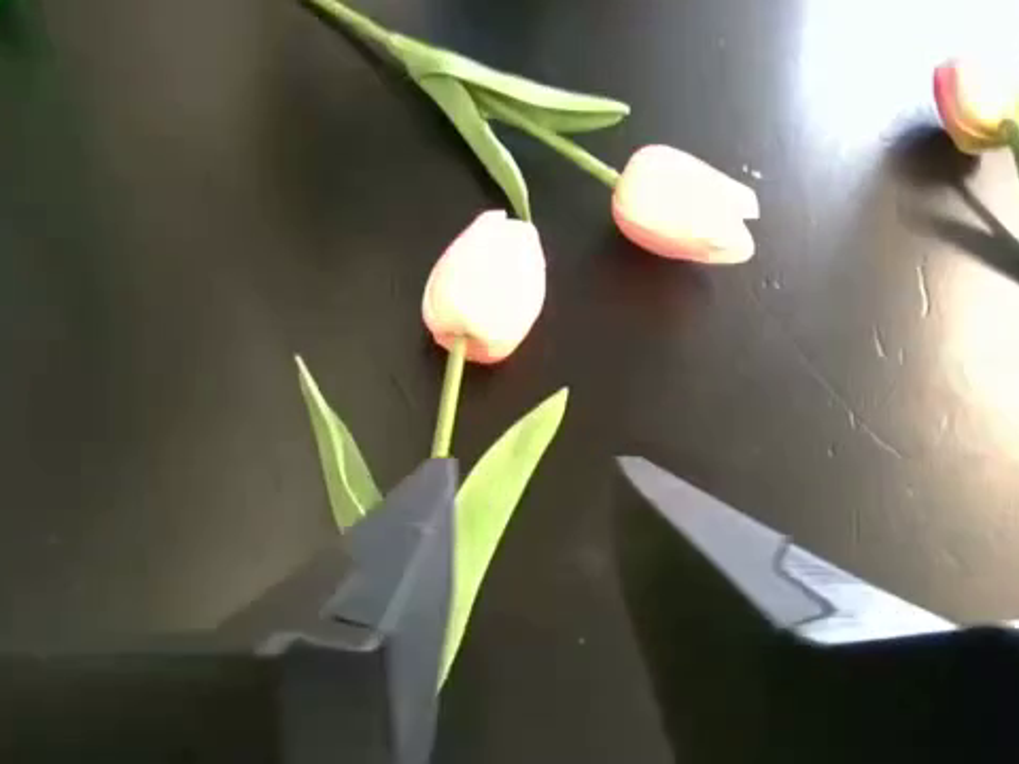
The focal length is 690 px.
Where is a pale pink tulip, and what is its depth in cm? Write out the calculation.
Location: (990, 92)
Edges: (982, 60), (1005, 144)
Apparent span = sqrt((1005 - 982)**2 + (144 - 60)**2) = 87 px
True span ~ 3.6 cm
Depth = focal length * true span / apparent span = 690 * 3.6 / 87 = 28.6 cm
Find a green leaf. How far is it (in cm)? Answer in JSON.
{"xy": [353, 491], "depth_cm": 18.6}
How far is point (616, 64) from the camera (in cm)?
28.6
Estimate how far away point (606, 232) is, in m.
0.243
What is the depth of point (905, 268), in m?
0.260
